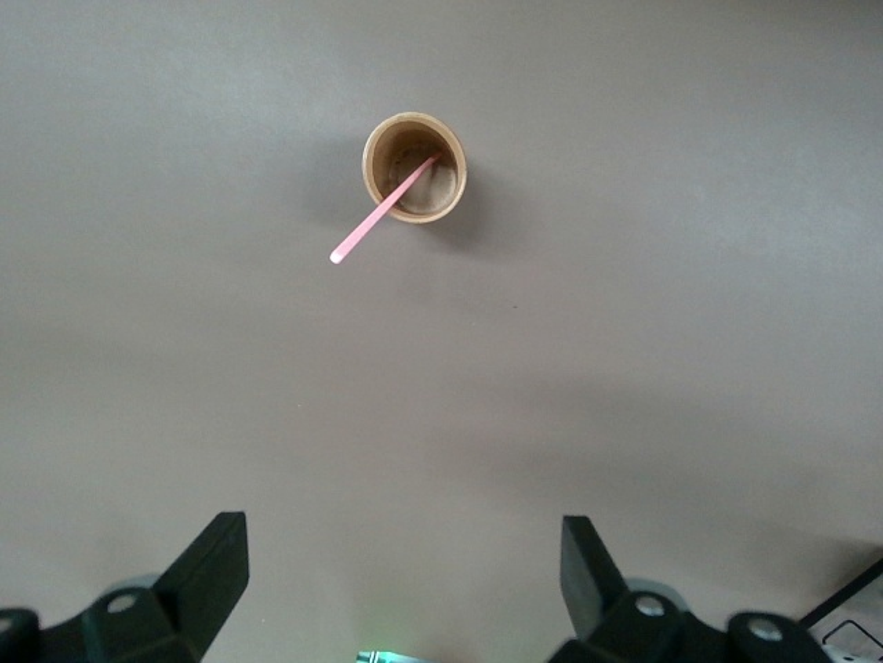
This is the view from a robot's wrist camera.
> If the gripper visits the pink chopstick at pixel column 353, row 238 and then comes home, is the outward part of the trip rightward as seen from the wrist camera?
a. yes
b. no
b
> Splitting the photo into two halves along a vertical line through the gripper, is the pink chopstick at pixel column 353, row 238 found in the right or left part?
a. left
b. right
a
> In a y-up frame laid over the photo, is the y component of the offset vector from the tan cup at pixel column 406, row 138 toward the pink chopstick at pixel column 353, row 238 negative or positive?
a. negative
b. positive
a
